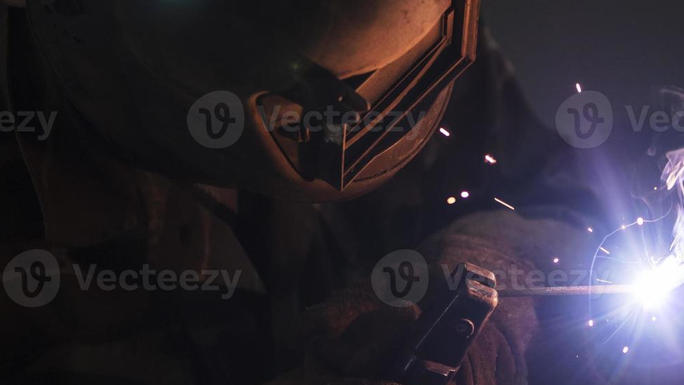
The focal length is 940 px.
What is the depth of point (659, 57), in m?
1.06
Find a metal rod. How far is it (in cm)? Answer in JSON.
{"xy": [567, 291], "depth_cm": 75.4}
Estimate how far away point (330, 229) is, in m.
0.94
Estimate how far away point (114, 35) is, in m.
0.67
